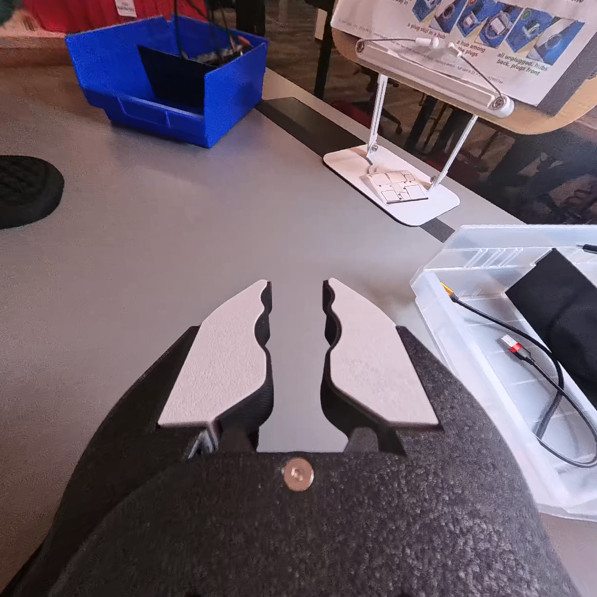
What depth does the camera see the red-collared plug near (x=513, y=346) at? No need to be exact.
11 inches
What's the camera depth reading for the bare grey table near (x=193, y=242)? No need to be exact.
12 inches
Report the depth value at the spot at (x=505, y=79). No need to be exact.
11 inches
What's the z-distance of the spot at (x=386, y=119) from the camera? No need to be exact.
103 inches
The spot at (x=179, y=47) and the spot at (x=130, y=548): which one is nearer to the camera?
the spot at (x=130, y=548)
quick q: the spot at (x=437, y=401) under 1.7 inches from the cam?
nope
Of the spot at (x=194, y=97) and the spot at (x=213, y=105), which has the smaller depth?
the spot at (x=213, y=105)
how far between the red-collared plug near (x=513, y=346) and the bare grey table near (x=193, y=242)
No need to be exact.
15 inches
